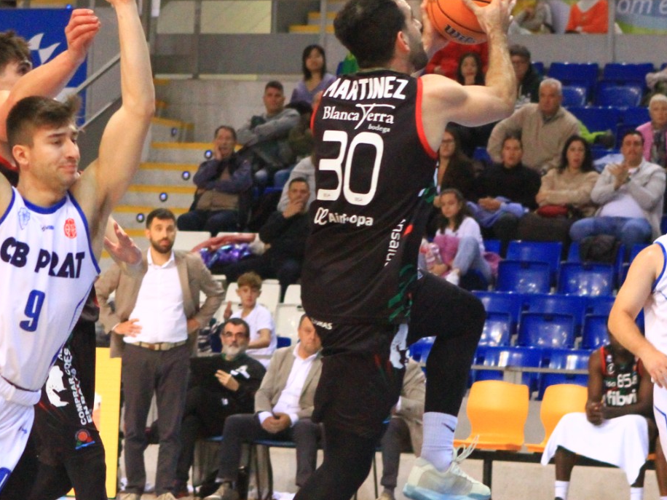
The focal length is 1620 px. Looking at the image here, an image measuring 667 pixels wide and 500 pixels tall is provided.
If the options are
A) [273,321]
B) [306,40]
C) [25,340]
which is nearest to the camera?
[25,340]

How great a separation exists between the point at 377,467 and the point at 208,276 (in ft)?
8.06

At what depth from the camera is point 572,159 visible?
14.8 meters

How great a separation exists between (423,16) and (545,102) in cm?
969

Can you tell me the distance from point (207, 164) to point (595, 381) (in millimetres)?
5566

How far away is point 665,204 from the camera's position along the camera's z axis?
50.1 ft

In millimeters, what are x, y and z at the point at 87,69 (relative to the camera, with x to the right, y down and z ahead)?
(-2808, -2056, 18560)

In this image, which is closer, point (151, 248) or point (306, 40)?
point (151, 248)

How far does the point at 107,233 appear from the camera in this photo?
18.6ft

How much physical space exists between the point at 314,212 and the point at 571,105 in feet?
38.1

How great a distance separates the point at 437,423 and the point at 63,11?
1328 cm

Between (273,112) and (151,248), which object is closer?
(151,248)

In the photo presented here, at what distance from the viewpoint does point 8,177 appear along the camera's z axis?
535cm

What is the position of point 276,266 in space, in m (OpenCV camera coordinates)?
(-0.52, 0.15, 14.85)

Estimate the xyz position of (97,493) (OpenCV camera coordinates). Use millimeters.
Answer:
(-845, 869, 5785)

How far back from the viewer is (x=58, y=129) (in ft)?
15.5

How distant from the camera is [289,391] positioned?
12743 mm

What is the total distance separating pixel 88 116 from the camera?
17856mm

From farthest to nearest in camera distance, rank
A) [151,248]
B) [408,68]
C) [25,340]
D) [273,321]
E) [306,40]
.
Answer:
[306,40] > [273,321] > [151,248] > [408,68] > [25,340]

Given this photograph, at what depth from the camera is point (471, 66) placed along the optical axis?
1574cm

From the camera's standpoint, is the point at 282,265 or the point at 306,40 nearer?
the point at 282,265

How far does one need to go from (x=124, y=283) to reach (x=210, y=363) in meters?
1.30

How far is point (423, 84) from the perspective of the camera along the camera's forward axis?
535cm
